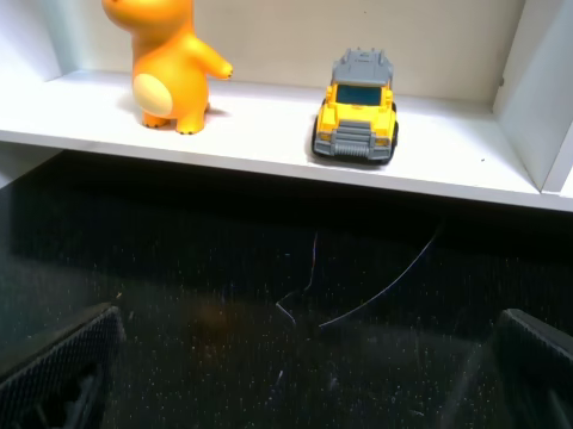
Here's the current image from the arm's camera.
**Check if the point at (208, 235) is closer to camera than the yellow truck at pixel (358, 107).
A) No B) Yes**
A

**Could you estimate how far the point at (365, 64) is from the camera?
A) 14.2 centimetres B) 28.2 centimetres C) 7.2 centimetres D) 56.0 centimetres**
B

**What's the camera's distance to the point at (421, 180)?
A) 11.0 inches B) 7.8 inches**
A

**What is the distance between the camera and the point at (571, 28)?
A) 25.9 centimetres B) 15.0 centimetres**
A

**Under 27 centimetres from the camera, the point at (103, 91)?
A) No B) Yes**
A

